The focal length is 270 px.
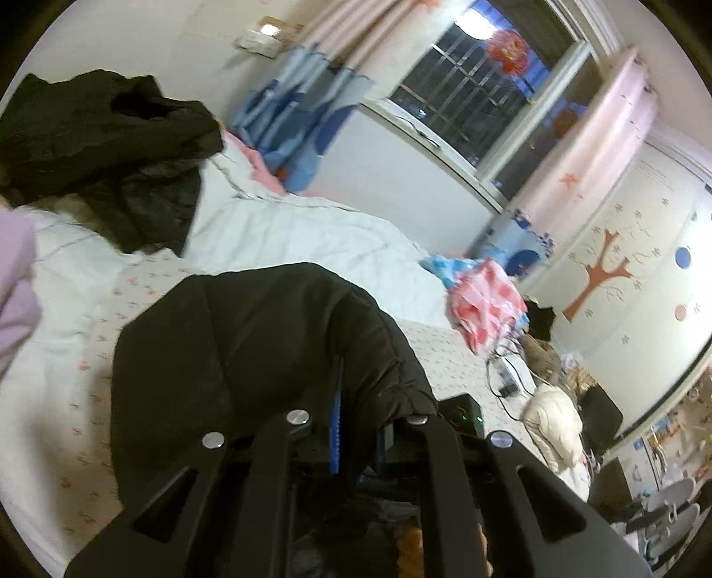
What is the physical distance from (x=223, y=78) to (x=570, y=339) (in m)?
2.153

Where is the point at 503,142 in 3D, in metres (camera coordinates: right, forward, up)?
(0.745, 1.073, 0.777)

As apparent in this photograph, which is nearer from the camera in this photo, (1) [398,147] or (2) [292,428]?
(2) [292,428]

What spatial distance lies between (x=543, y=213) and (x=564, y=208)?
0.147 metres

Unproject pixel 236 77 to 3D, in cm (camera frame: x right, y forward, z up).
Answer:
(-40.1, 62.8, 73.3)

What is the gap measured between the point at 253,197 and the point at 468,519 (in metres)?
0.781

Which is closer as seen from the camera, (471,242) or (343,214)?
(343,214)

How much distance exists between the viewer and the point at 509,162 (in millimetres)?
1122

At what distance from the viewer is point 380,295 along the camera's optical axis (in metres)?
0.774

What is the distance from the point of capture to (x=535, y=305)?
1.481m

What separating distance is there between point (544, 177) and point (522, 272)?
56.3 cm

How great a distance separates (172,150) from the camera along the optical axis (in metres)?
0.344

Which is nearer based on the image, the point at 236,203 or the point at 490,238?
the point at 236,203

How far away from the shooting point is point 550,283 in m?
1.507

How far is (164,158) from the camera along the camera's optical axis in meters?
0.346

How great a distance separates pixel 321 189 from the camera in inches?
38.59

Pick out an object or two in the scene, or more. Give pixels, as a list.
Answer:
- black jacket (267, 356)
- bed (67, 401)

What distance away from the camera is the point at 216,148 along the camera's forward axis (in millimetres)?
454
